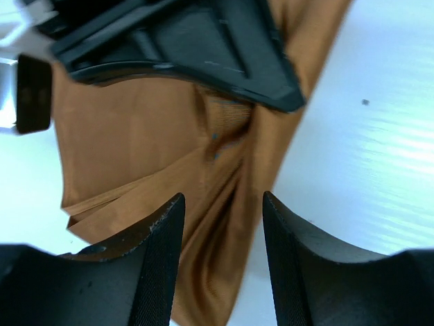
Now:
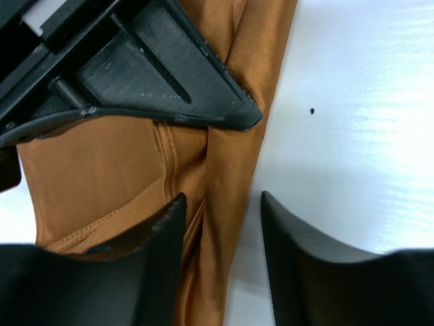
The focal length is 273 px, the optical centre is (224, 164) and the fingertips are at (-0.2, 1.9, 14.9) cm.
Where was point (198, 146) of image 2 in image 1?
[240, 122]
